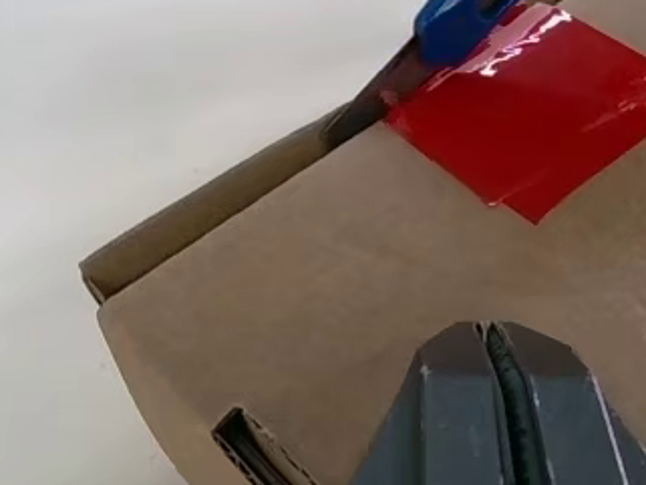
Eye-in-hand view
dist the spot at pixel (300, 363) to the tape at (544, 105): 0.067 meters
the spot at pixel (300, 363) compared to the tape at (544, 105), nearer: the spot at pixel (300, 363)
distant one of the spot at pixel (508, 296), the spot at pixel (634, 449): the spot at pixel (508, 296)
the spot at pixel (508, 296)–the spot at pixel (425, 83) distance: 0.050 meters
the spot at pixel (634, 449) → the spot at pixel (290, 216) length: 0.072 meters
the spot at pixel (290, 216) z distance from camera: 0.126 meters
depth of the spot at pixel (218, 377): 0.106 meters
far object the spot at pixel (612, 449) vs the spot at pixel (425, 83): the spot at pixel (425, 83)
